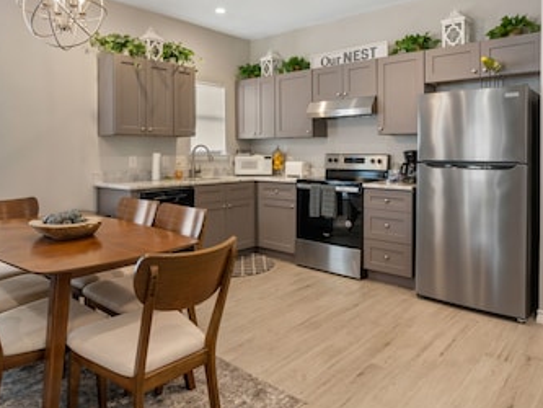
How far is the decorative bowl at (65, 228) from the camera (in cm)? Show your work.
Edge pixels: (28, 225), (102, 220)
True span ≈ 38.4 cm
Apparent span = √((102 - 28)² + (225 - 220)²) = 74 px
Focal length ≈ 430 px
Distance from the camera = focal length · true span / apparent span = 430 · 38.4 / 74 = 223.1 cm
